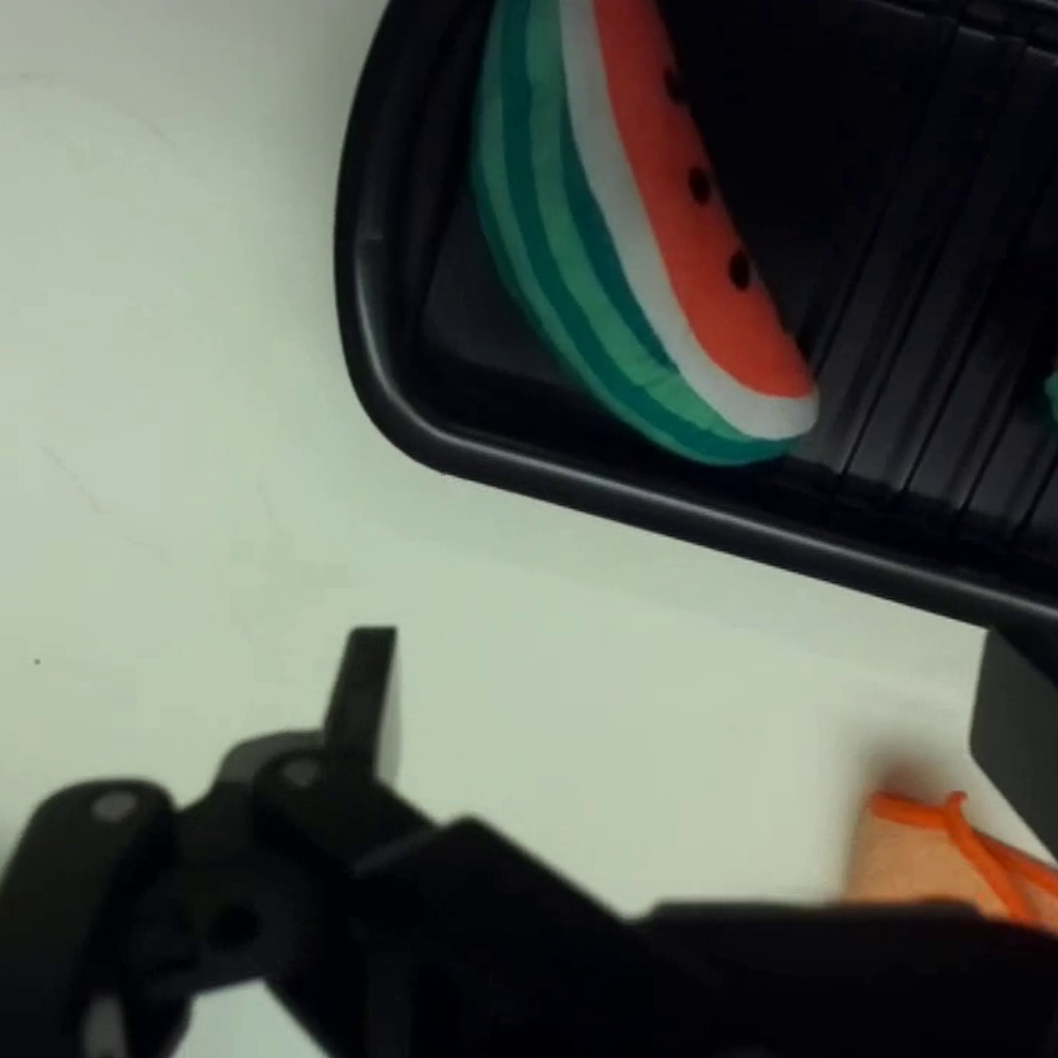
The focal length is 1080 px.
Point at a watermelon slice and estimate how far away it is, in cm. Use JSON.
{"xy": [625, 269], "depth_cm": 23.5}
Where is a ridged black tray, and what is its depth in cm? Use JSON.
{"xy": [985, 149], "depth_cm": 27.0}
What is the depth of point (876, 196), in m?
0.28
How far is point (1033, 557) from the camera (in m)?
0.30
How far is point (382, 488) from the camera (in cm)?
31.3
